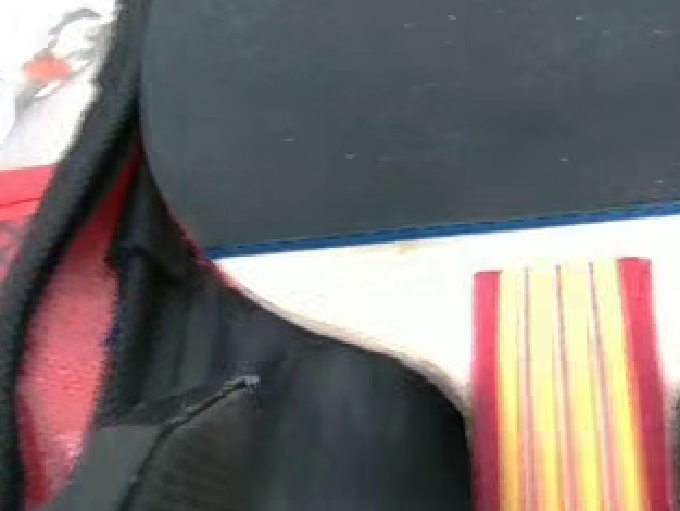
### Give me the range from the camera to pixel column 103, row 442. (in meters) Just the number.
0.079

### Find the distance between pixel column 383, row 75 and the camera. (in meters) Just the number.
0.156

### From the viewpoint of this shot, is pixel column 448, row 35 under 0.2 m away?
Yes

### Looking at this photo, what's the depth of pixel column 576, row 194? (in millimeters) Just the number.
133

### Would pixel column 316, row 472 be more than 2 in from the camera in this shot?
Yes

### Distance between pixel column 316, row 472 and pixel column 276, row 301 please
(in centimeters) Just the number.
2.8

